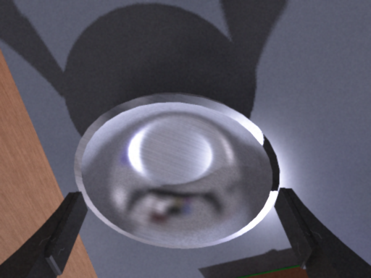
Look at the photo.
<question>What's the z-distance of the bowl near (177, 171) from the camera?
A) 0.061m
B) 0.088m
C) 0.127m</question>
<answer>C</answer>
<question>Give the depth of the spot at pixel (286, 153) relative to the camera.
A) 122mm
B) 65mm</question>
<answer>A</answer>
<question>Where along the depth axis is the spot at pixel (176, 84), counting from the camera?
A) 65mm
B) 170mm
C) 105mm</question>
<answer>C</answer>
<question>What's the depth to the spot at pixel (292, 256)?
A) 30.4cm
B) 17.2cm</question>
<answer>B</answer>
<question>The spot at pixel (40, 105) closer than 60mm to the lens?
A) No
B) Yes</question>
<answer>A</answer>
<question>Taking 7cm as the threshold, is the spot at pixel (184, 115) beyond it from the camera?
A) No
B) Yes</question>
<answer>B</answer>
